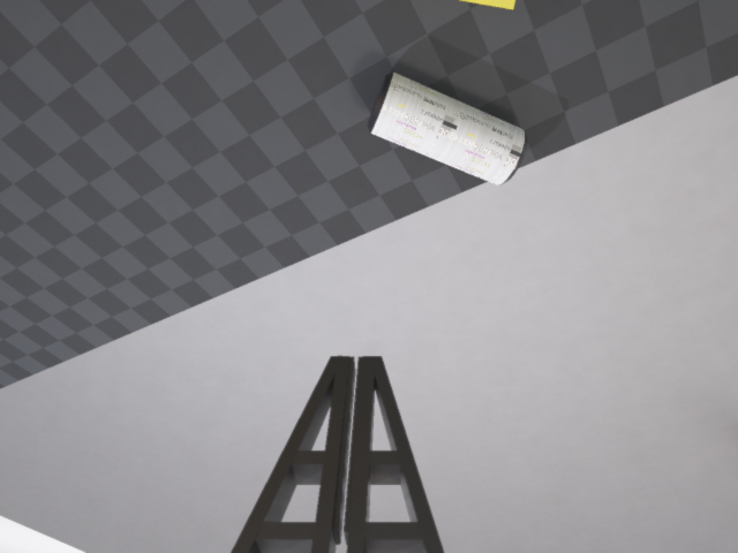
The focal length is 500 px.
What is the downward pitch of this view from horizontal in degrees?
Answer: 47
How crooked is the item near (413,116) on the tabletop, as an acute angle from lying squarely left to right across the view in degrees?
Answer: 20
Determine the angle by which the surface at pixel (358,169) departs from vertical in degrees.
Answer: 90
